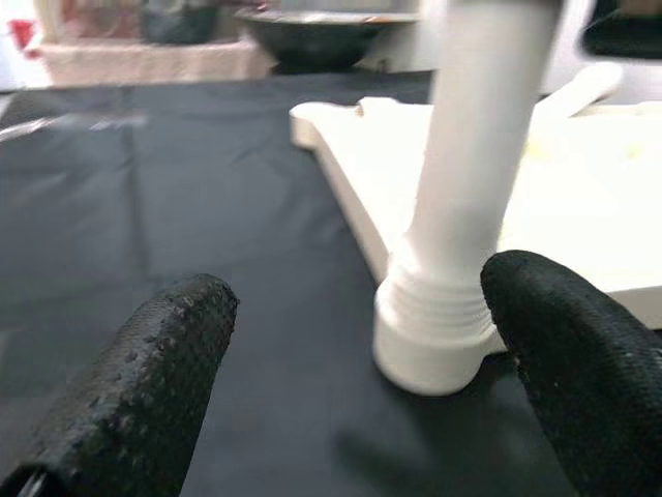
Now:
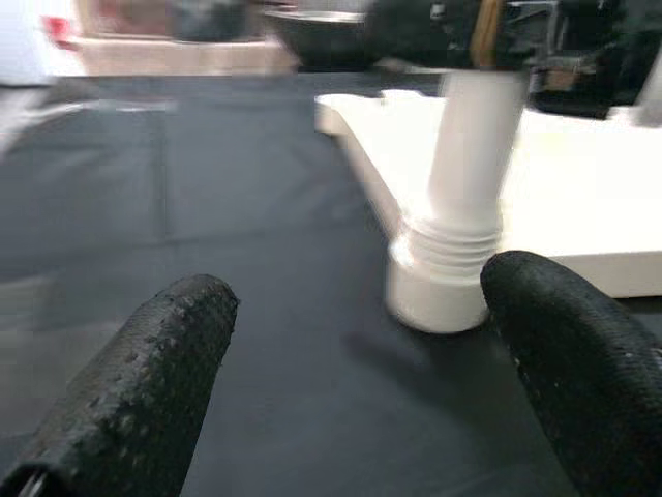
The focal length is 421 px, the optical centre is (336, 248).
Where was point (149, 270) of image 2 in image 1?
[123, 313]
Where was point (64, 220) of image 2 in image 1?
[30, 257]
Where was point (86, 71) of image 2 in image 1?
[52, 81]
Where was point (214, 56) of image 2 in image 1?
[188, 60]
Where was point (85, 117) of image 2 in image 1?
[51, 135]
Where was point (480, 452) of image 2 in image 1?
out of view
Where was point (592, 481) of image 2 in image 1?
on the gripper
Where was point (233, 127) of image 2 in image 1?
[209, 141]
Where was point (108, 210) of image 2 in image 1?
[77, 243]
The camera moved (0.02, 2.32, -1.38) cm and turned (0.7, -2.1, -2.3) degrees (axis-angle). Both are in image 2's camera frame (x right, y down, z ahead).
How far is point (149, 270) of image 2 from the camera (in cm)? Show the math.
In image 1: (123, 313)
Lens distortion: small
Without the rotation = (123, 313) rotated by (-0.7, 2.1, 2.3) degrees = (139, 309)
Disparity in y = 309 - 270 = 39 px
Pixels from centre = 309 - 248 = 61 px
Depth = (focal length * move down - pixels from centre * move ahead) / disparity = (421 * 2.32 - 61 * (-1.38)) / 39 = (976.72 - (-84.18)) / 39 = 1060.9 / 39 = 27.2 cm
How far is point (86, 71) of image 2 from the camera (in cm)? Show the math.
In image 1: (52, 81)
Lens distortion: small
Without the rotation = (52, 81) rotated by (-0.7, 2.1, 2.3) degrees = (82, 80)
Disparity in y = 80 - 71 = 9 px, too small to triangulate
Depth ~ 101.0 cm
